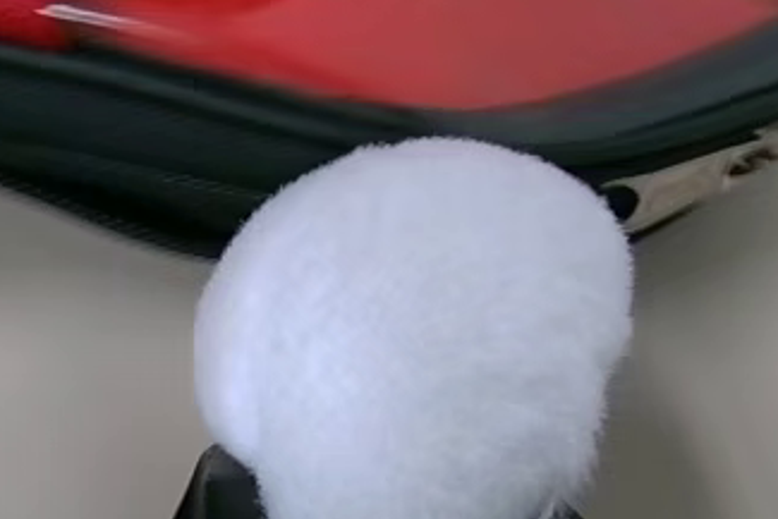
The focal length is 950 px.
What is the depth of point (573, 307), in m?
0.072
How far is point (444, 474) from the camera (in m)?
0.065
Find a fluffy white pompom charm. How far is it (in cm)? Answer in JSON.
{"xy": [417, 316], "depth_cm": 6.8}
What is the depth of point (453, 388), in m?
0.066
